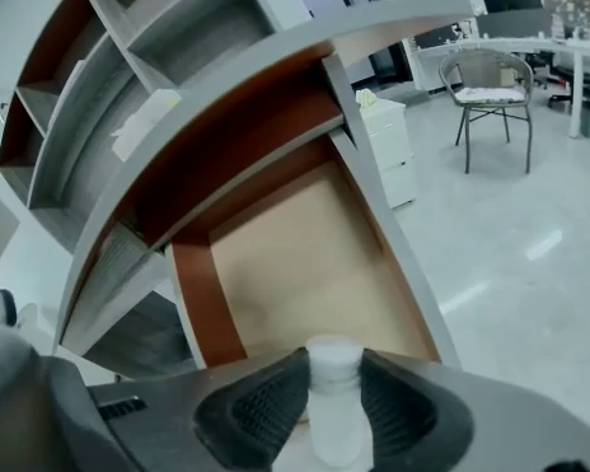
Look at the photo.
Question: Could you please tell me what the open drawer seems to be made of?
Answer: The drawer seems to be made of wood or a wood-like board.

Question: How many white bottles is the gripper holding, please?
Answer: Just one

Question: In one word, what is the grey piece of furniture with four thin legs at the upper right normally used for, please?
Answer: Sitting

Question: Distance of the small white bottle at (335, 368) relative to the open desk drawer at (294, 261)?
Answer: 10.0 cm

